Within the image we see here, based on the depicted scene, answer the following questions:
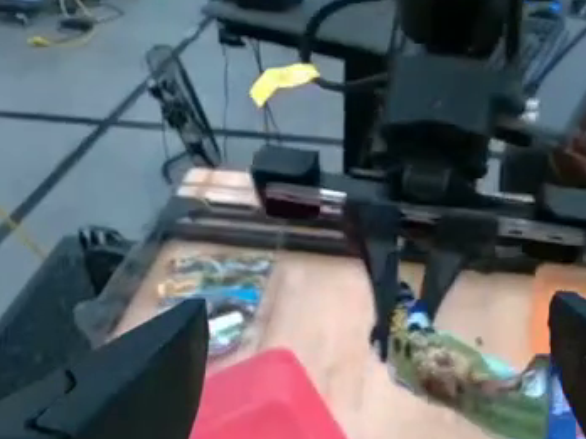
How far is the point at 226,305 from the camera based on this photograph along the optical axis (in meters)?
0.643

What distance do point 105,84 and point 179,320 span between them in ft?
10.935

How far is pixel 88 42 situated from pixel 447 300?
11.860ft

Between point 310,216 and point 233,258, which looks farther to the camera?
point 233,258

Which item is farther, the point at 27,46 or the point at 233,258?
the point at 27,46

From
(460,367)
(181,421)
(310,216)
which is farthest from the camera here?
(310,216)

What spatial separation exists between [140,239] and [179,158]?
5.903ft

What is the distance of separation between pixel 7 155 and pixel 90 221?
29.15 inches

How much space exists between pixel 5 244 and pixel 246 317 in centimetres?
179.5

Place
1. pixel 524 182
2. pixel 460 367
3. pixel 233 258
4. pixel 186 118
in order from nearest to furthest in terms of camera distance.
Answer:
pixel 460 367 < pixel 233 258 < pixel 524 182 < pixel 186 118

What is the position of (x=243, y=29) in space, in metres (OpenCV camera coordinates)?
(-0.101, -0.394, 1.134)

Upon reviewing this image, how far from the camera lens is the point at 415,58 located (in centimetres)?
27.0

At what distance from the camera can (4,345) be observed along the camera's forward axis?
99.3 centimetres

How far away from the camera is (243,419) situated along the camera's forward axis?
0.554 m

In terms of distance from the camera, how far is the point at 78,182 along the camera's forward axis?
2.417 meters

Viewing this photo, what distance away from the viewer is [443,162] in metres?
0.273

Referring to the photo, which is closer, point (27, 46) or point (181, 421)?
point (181, 421)

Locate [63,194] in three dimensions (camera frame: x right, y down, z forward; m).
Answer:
(-0.966, -0.107, 2.353)

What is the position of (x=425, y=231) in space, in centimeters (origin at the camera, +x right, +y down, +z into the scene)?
(6.8, 0.6, 27.8)

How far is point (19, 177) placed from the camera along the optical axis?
247.0 centimetres

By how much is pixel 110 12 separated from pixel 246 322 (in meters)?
4.126

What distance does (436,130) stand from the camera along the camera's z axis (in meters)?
0.255

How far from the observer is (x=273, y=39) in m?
1.098
